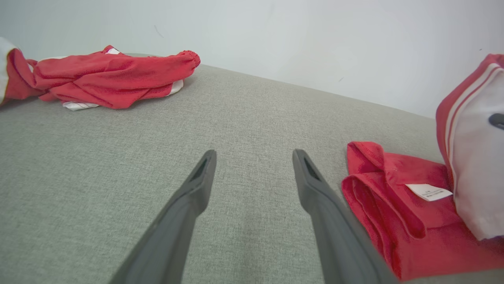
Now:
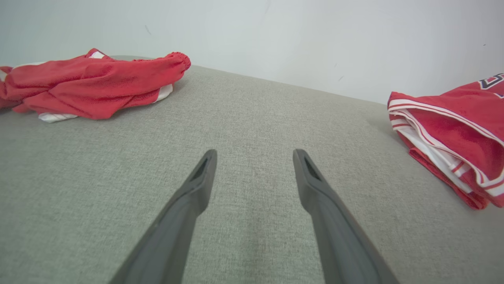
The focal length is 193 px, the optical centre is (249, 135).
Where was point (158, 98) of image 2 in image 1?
[171, 91]
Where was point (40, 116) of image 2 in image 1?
[64, 105]
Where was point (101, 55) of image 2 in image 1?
[117, 51]
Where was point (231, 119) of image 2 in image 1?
[237, 112]
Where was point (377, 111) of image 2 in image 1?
[373, 110]
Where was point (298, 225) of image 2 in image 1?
[296, 203]
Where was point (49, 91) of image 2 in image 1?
[74, 82]
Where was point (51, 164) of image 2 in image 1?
[78, 146]
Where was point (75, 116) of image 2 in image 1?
[97, 105]
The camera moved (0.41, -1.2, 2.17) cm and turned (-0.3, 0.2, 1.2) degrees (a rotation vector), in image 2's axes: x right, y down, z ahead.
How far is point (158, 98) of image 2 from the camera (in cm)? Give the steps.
Same point in image 1: (171, 91)
Lens distortion: small
Corrected for the turn = (171, 91) rotated by (0.3, -0.2, -1.2) degrees = (169, 92)
Parallax in x = 169 − 158 = 11 px
Pixels from centre = 169 − 249 = -80 px
Depth = (focal length × move right − pixels from centre × move ahead) / parallax = (193 × 0.41 − (-80) × 2.17) / 11 = (79.13 − (-173.6)) / 11 = 252.73 / 11 = 23.0 cm
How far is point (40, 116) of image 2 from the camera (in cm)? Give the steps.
Same point in image 1: (64, 105)
Lens distortion: too large to triangulate
Depth ≈ 18.6 cm
